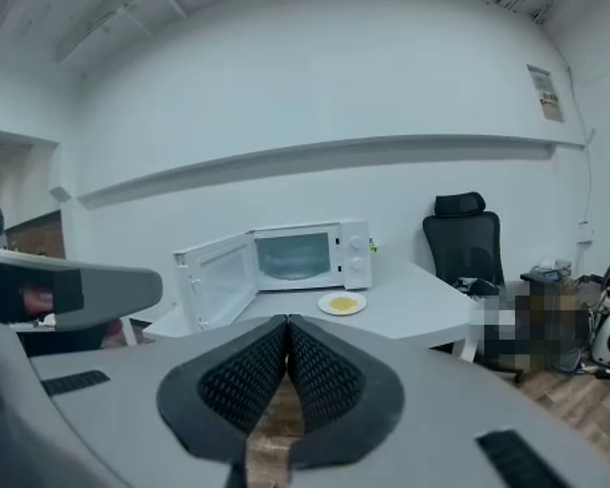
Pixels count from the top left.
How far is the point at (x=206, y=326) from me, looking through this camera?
~17.4 inches
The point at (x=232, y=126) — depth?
~45.9 inches
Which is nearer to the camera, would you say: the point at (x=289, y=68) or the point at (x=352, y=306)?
The point at (x=352, y=306)
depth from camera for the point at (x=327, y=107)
~43.7 inches
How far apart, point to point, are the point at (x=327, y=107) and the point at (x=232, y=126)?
~25.7 inches
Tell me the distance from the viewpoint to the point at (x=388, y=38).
~38.4 inches
